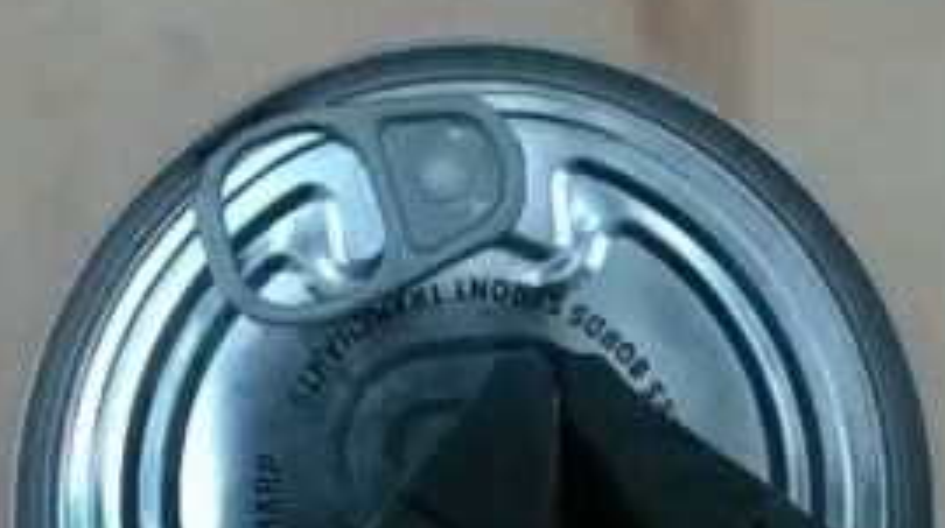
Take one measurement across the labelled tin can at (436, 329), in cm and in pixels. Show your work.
Real size ≈ 8.8 cm
Edges: (41, 361), (875, 294)
Size in the image = √((875 − 41)² + (361 − 294)²) = 837 px
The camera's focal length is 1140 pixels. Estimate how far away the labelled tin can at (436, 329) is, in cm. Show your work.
Distance = focal length × real size / size in the image = 1140 × 8.8 / 837 = 12.0 cm
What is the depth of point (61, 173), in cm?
13.7
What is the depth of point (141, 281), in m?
0.117
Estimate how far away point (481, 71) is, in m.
0.120
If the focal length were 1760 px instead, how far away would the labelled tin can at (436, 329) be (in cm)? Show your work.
Distance = focal length × real size / size in the image = 1760 × 8.8 / 837 = 18.5 cm
